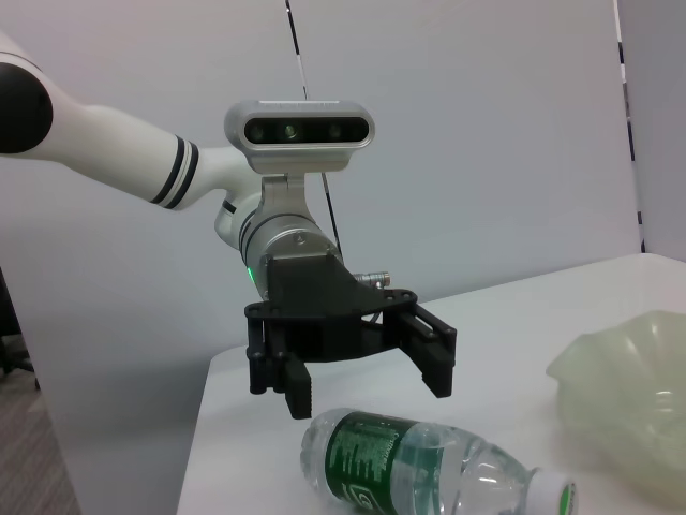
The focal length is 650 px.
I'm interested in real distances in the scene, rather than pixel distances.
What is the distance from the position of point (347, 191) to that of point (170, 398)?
36.1 cm

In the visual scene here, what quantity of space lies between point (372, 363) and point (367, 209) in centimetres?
25.0

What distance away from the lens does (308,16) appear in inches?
31.81

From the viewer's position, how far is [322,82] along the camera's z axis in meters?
0.83

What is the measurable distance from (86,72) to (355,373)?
48.7cm

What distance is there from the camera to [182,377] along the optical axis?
862 millimetres

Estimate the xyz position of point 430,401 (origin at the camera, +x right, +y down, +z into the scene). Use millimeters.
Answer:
(70, 126, 572)

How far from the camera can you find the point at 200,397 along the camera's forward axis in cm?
86.8

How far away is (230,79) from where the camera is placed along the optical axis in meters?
0.81

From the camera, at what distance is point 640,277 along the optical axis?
79.3 centimetres

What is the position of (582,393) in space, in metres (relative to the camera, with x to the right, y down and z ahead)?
(0.155, 0.090, 0.437)

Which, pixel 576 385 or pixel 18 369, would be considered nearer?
pixel 576 385

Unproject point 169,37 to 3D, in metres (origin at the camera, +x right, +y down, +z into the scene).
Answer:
(-0.219, -0.269, 0.794)

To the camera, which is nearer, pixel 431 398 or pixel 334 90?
pixel 431 398

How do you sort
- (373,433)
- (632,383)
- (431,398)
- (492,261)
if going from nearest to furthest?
(373,433) < (632,383) < (431,398) < (492,261)

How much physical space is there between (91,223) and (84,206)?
0.02m

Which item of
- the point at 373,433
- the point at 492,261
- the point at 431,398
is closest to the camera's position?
the point at 373,433

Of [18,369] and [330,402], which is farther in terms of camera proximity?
[18,369]

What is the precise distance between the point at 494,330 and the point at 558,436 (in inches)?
9.50

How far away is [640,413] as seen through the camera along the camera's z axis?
465 millimetres

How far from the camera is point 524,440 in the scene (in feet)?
1.57

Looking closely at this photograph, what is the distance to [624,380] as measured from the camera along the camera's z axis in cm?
48.2

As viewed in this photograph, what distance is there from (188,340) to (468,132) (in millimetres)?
458
